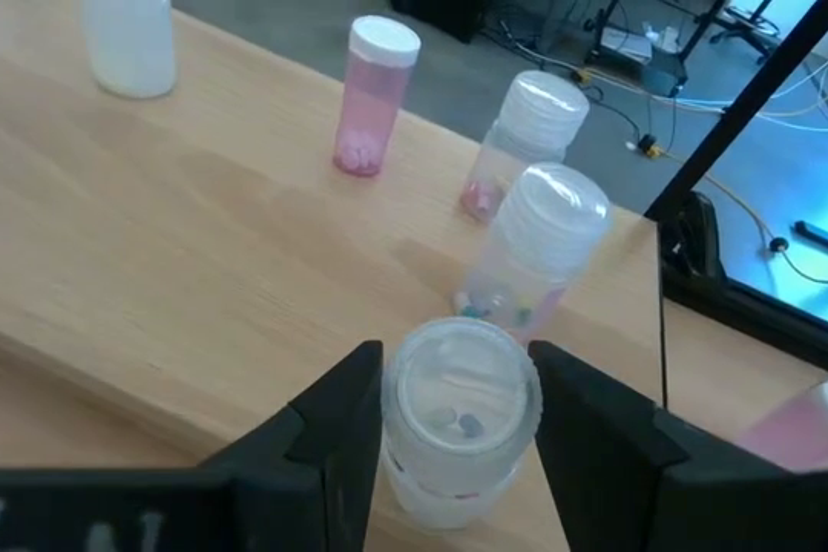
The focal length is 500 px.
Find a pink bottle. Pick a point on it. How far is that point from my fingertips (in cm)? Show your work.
Where the fingertips would meet: pixel (465, 357), depth ≈ 10.9 cm
Pink bottle: pixel (384, 43), depth ≈ 19.0 cm
Forward = object depth − fingertip depth = 19.0 − 10.9 = 8.1 cm
Right of the fingertips ≈ -2.3 cm
Down from the fingertips ≈ -10.6 cm
Total distance = √(forward² + right² + down²) = √(8.1² + (-2.3)² + (-10.6)²) = 13.5 cm
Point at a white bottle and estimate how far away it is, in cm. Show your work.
Pixel: (126, 23)
Opposite edges: (88, 49), (174, 49)
Span in the image = 174 − 88 = 86 px
Real span ≈ 3.6 cm
Depth = focal length × real span / span in the image = 500 × 3.6 / 86 = 20.9 cm
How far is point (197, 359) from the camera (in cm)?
15.0
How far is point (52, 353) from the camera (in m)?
0.141
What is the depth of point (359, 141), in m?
0.223
